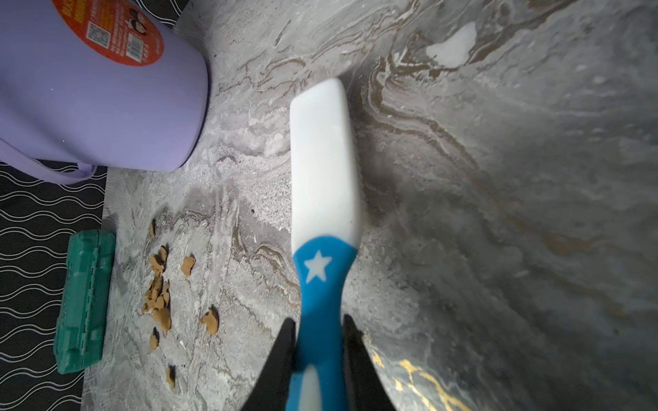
The sideways and vertical offset from the gripper's axis to the lilac bucket located at (90, 110) is 20 centimeters to the left and 6 centimeters up.
The red-orange sticker located at (110, 24) appears at a camera distance of 20 centimeters.
The horizontal and vertical correction to target the red-orange sticker located at (110, 24) is 18 centimeters to the left and 13 centimeters up.
Ignoring sideways offset, the lilac bucket located at (90, 110) is ahead of the fingertips along the approach axis by 14 centimeters.
